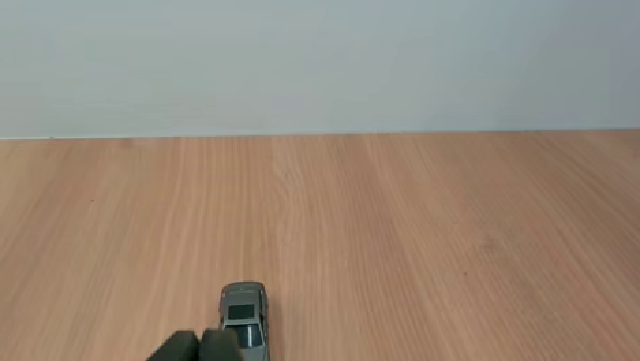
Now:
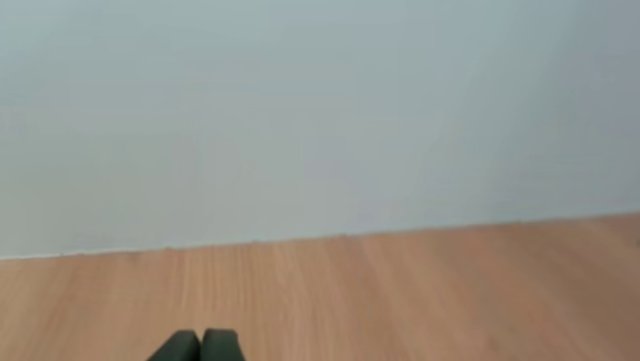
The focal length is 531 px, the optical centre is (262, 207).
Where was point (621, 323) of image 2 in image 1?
[620, 232]
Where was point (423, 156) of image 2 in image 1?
[436, 53]
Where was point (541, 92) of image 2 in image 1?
out of view
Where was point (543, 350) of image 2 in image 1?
[540, 253]
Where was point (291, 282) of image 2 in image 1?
[288, 175]
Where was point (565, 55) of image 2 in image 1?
out of view
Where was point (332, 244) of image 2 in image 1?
[332, 141]
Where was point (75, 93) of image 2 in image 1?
out of view
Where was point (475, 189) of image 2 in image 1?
[486, 92]
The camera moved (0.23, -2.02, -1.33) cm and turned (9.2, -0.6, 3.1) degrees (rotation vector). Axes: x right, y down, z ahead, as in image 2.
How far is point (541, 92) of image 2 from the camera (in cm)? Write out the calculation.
Match in image 1: out of view, so can't triangulate
Estimated depth ≈ 45.6 cm
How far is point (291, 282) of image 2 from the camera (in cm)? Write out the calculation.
Match in image 1: (288, 175)
Lens distortion: small
With the camera's turn undone = (288, 175) rotated by (-9.2, 0.6, -3.1) degrees = (294, 259)
Shift in y = 259 − 282 = -23 px
Pixels from centre = 259 − 207 = 52 px
Depth = (focal length × move down − pixels from centre × move ahead) ÷ shift = (531 × (-2.02) − 52 × (-1.33)) ÷ (-23) = (-1072.62 − (-69.16)) ÷ (-23) = -1003.46 ÷ (-23) = 43.6 cm
